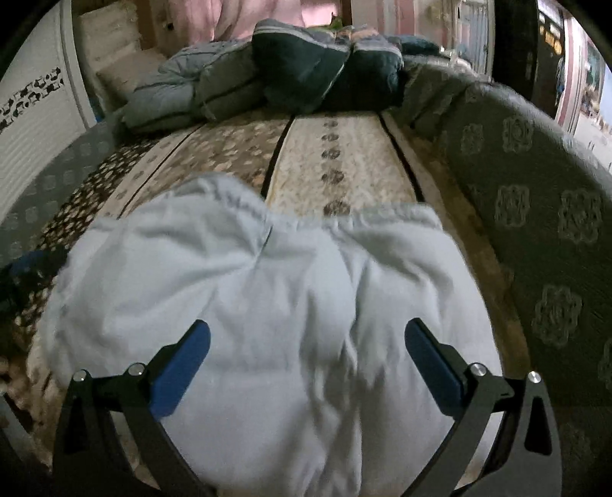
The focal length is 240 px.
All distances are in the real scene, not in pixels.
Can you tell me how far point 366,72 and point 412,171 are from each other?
482mm

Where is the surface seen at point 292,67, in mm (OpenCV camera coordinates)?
(-52, -619, 615)

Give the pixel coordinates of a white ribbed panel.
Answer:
(31, 134)

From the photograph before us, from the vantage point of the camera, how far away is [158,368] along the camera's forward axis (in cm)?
6.7

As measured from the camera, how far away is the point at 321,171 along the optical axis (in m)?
0.48

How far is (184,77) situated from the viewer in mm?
797

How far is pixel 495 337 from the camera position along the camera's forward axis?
0.21 metres

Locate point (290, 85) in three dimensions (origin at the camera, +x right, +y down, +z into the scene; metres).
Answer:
(-0.061, -0.571, 0.661)

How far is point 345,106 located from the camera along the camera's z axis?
2.341ft

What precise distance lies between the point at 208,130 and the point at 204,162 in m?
0.31

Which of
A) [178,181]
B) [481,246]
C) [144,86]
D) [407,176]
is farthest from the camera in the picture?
[144,86]

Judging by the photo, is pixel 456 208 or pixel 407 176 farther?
pixel 407 176

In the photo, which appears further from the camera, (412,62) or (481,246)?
(412,62)

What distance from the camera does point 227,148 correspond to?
60.6 centimetres

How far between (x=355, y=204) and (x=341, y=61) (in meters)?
0.62

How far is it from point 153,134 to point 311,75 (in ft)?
2.78

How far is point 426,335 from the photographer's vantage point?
9.6 cm

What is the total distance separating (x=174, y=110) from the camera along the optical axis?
80.1 cm
